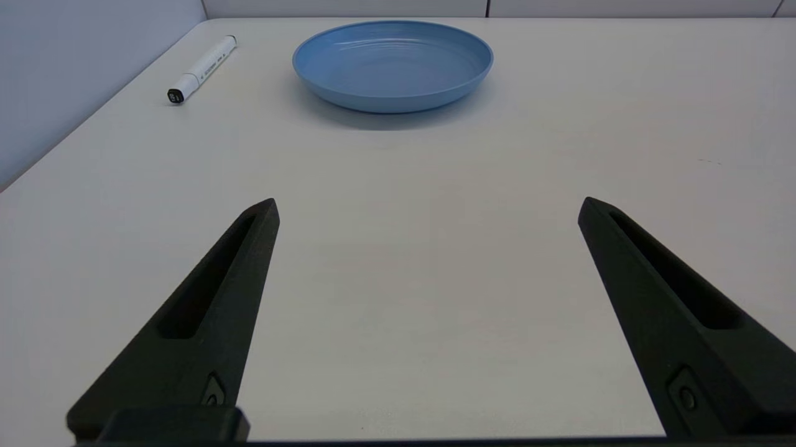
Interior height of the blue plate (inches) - 0.9 in
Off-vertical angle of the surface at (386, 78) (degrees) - 89 deg
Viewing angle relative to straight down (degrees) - 47 deg
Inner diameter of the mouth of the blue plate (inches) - 7.4 in
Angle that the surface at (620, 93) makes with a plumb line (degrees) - 90 deg
